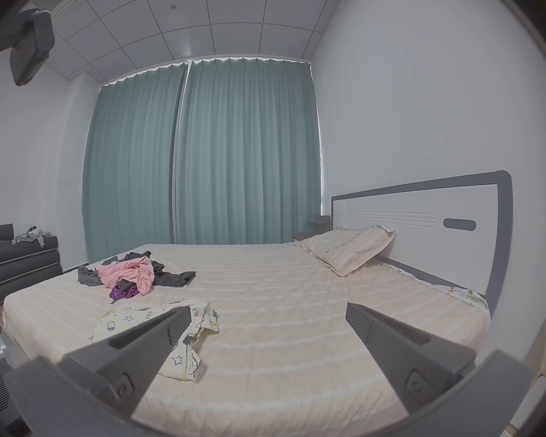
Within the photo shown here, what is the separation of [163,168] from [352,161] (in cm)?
199.4

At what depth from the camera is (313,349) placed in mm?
308

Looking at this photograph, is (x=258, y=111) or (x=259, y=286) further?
(x=258, y=111)

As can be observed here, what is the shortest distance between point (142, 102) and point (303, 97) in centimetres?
215.0

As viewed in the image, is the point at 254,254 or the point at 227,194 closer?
the point at 254,254

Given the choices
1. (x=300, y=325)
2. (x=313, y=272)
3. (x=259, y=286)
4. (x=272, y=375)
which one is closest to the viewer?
(x=272, y=375)

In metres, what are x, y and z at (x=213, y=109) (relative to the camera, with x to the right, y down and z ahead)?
(-0.711, -1.327, 1.727)

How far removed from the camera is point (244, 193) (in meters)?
1.83

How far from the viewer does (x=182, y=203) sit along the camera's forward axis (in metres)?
1.72

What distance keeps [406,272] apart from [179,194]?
2.09 m

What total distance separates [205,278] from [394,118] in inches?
53.86

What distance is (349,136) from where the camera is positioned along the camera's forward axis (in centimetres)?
128.0

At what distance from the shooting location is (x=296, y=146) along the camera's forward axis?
189.4 cm

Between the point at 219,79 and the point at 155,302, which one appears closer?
the point at 155,302

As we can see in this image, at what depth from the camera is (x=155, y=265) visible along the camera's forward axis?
2.199ft

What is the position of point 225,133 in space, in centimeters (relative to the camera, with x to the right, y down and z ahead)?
(-54.4, -99.1, 176.4)

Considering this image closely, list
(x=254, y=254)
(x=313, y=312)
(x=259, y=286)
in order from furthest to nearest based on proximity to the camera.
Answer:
1. (x=254, y=254)
2. (x=259, y=286)
3. (x=313, y=312)

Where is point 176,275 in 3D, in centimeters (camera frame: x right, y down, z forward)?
(-46.4, 27.2, 69.3)

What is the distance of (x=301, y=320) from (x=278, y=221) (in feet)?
4.96

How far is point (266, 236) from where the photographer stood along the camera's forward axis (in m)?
1.90

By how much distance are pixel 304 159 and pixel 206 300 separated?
182.6 cm

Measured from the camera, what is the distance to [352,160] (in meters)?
1.28

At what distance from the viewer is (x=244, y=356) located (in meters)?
0.29
